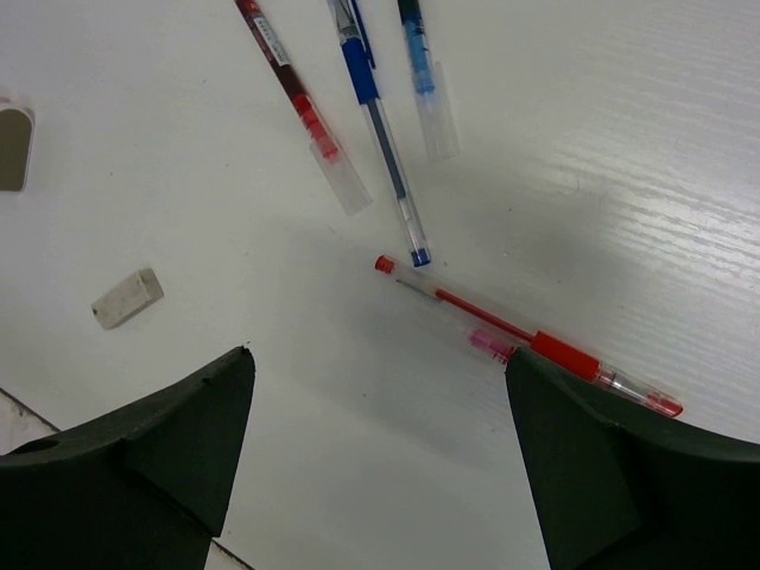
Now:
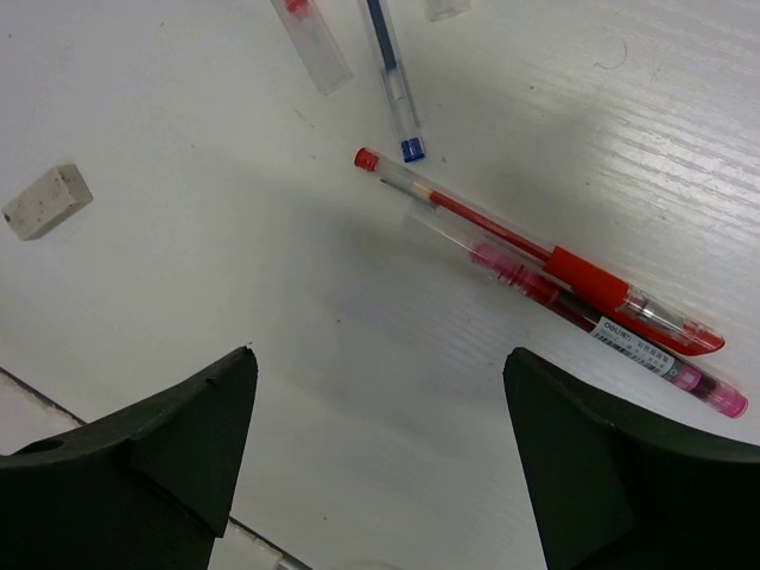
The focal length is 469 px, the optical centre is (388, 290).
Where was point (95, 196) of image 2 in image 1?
[166, 293]
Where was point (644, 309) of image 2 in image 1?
[613, 382]
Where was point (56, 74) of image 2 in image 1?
[144, 201]
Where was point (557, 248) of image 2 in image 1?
[539, 333]
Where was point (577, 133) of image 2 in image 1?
[547, 243]
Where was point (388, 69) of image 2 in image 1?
[399, 197]
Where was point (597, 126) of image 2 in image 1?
[562, 238]
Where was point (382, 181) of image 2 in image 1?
[397, 281]
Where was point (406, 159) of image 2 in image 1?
[416, 265]
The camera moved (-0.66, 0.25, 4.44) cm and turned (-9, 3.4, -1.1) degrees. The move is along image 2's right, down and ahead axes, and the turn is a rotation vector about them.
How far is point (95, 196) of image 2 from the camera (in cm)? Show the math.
Match in image 1: (166, 293)
Lens distortion: small
Corrected for the turn = (166, 293) rotated by (9, -3.4, 1.1) degrees = (129, 213)
Parallax in x = 129 - 95 = 34 px
Pixels from centre = 129 - 388 = -259 px
Depth = (focal length × move right - pixels from centre × move ahead) / parallax = (469 × (-0.66) - (-259) × 4.44) / 34 = (-309.54 - (-1149.96)) / 34 = 840.42 / 34 = 24.7 cm
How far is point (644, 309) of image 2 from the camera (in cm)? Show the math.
Match in image 1: (613, 382)
Lens distortion: small
Corrected for the turn = (613, 382) rotated by (9, -3.4, 1.1) degrees = (575, 310)
Parallax in x = 575 - 644 = -69 px
Pixels from centre = 575 - 388 = 187 px
Depth = (focal length × move right - pixels from centre × move ahead) / parallax = (469 × (-0.66) - 187 × 4.44) / (-69) = (-309.54 - 830.28) / (-69) = -1139.82 / (-69) = 16.5 cm
